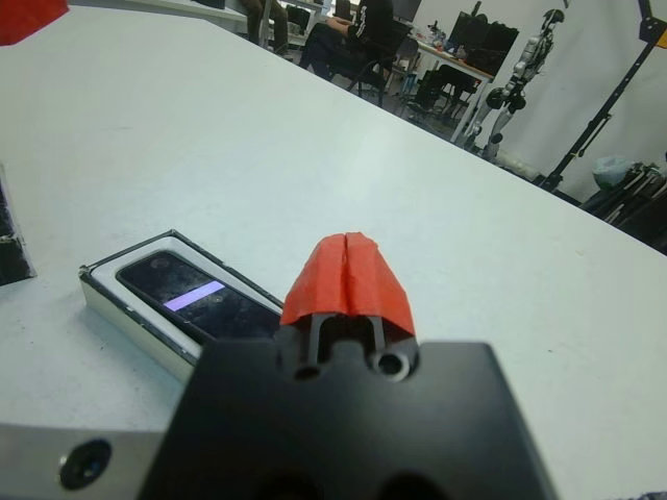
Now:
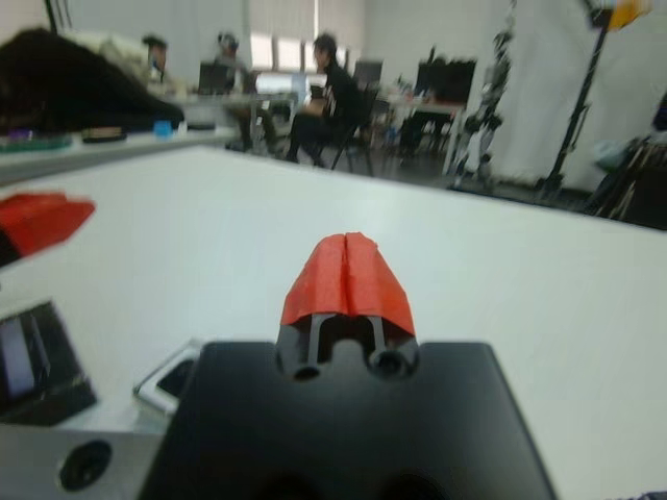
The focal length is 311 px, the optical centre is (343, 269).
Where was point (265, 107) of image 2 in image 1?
[282, 5]
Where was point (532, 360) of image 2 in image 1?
[550, 347]
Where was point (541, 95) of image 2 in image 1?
[570, 89]
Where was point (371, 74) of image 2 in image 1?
[406, 8]
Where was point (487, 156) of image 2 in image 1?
[498, 137]
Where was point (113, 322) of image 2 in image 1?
[66, 181]
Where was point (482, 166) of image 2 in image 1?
[489, 145]
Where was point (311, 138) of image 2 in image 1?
[325, 58]
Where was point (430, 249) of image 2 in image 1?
[454, 205]
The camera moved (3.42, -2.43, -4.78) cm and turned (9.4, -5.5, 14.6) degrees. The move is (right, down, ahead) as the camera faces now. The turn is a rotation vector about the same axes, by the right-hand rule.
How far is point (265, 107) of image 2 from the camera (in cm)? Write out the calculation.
In image 1: (282, 5)
Lens distortion: small
Corrected for the turn = (282, 5) rotated by (-9.4, 5.5, -14.6) degrees = (267, 103)
Shift in y = 103 - 107 = -4 px, too small to triangulate
Depth ≈ 368.9 cm
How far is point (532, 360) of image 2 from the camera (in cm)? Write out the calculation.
In image 1: (550, 347)
Lens distortion: small
Corrected for the turn = (550, 347) rotated by (-9.4, 5.5, -14.6) degrees = (629, 345)
Shift in x = 629 - 532 = 97 px
Pixels from centre = 629 - 343 = 286 px
Depth = (focal length · move right - pixels from centre · move ahead) / shift = (311 · 3.42 - 286 · (-4.78)) / 97 = (1063.62 - (-1367.08)) / 97 = 2430.7 / 97 = 25.1 cm
